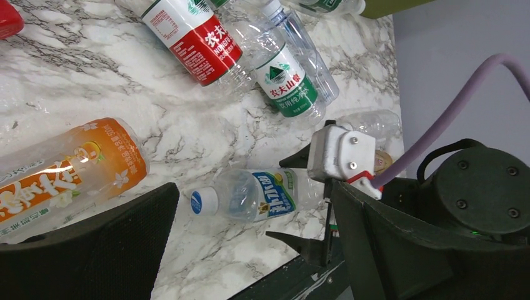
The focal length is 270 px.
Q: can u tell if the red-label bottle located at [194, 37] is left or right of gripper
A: left
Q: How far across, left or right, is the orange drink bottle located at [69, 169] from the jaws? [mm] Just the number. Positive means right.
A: -134
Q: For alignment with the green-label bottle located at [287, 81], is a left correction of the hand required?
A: No.
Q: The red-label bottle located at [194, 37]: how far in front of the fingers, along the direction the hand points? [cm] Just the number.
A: 18.0
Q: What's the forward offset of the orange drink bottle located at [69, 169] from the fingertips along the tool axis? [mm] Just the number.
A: 34
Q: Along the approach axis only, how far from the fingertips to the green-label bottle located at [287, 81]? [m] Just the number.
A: 0.225
